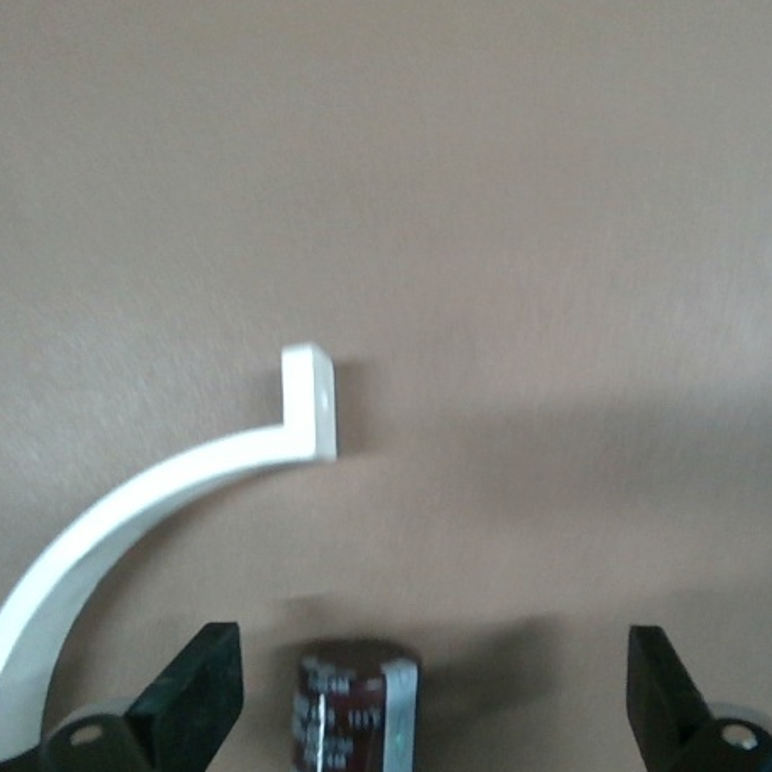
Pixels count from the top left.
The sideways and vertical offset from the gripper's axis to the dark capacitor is 0.015 meters to the left and 0.004 meters down.
